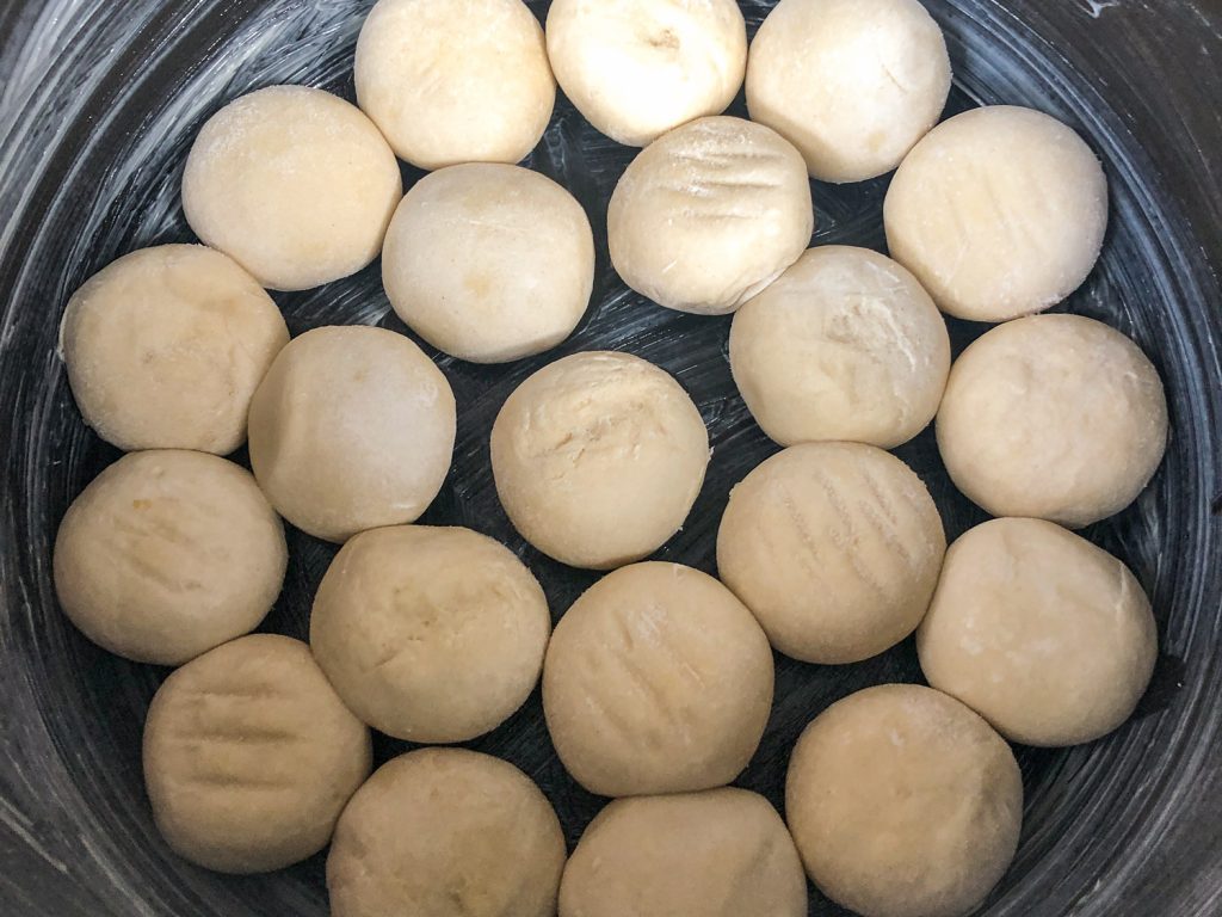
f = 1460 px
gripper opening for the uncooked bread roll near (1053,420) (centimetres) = 6
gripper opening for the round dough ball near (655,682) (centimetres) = 6
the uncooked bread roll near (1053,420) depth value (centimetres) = 36
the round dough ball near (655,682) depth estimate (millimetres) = 350
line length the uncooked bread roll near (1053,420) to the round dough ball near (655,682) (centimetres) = 12
